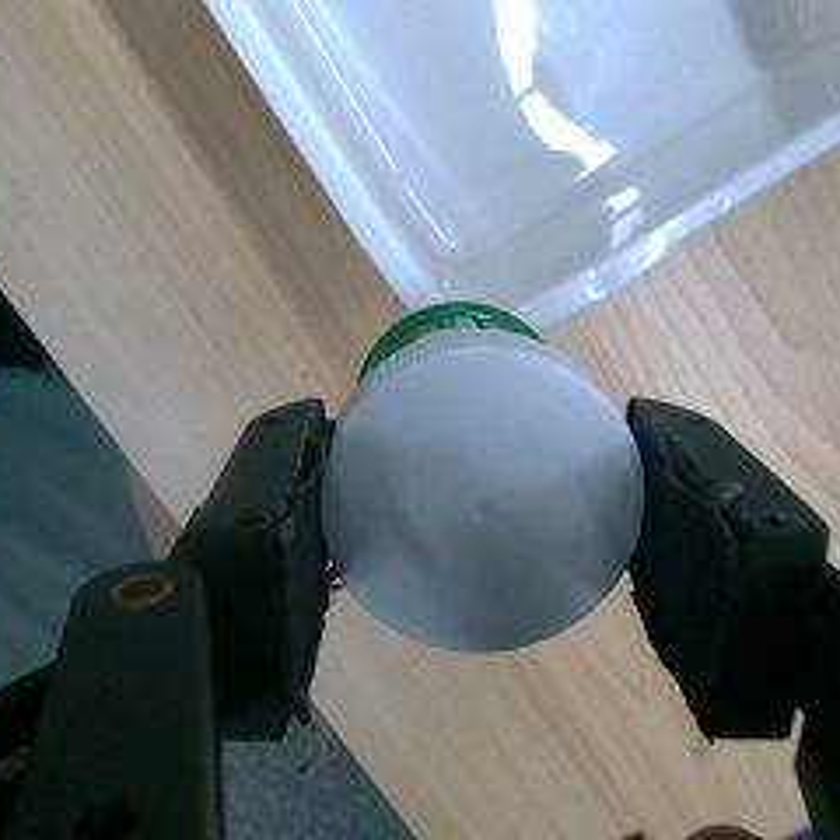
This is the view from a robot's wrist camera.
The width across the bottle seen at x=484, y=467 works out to 1.5 in.
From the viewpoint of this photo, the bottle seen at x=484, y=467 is 3.5 in away.
